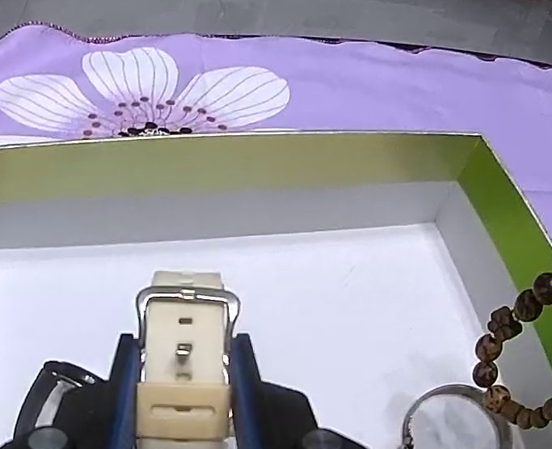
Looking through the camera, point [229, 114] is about 346 millimeters away.
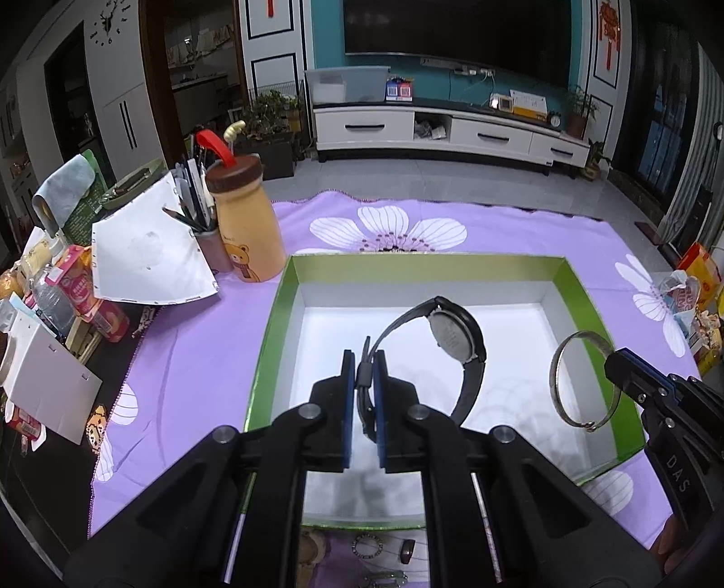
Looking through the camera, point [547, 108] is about 1470 millimeters away.
